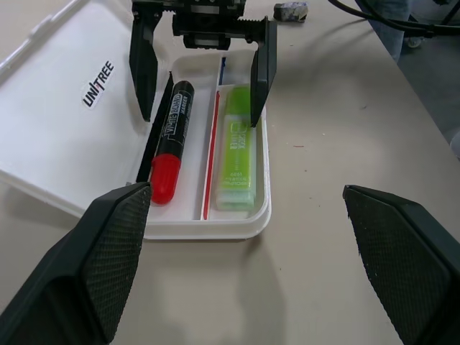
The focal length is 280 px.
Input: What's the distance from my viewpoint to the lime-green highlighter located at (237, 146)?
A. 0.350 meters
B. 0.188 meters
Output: B
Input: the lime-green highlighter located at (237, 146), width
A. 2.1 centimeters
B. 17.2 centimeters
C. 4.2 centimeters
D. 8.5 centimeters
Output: A
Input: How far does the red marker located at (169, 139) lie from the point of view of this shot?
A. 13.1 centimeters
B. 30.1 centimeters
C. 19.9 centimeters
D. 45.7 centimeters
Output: C
